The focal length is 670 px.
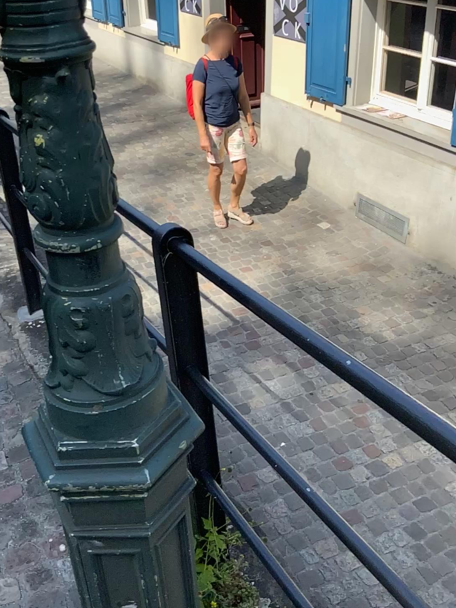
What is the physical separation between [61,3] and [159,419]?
54 cm

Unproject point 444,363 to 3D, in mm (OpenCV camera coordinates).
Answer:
(1416, 388, 4362)

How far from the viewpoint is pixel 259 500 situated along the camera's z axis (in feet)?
11.2

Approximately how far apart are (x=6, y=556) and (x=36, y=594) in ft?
0.64

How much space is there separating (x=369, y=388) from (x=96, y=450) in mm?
378

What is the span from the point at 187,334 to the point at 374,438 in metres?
2.57

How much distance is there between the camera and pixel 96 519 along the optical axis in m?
0.98

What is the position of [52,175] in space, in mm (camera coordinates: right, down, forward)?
(-197, -144, 749)

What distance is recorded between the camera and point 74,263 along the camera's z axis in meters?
0.82

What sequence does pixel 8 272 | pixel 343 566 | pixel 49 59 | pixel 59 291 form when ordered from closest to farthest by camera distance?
pixel 49 59
pixel 59 291
pixel 343 566
pixel 8 272

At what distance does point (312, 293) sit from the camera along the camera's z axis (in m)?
4.99

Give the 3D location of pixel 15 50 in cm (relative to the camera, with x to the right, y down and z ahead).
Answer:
(-22, -26, 69)

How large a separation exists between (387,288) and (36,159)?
174 inches

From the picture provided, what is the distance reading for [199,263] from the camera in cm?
134

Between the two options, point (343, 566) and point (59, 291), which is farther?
point (343, 566)

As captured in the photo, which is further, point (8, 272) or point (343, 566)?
point (8, 272)

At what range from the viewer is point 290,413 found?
3.89 meters

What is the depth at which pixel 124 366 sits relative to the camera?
2.91 feet

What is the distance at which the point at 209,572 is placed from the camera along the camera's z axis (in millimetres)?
1676

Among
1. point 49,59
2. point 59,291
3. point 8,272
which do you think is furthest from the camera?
point 8,272

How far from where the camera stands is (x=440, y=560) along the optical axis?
3088 mm

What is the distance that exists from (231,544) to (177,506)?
71 centimetres
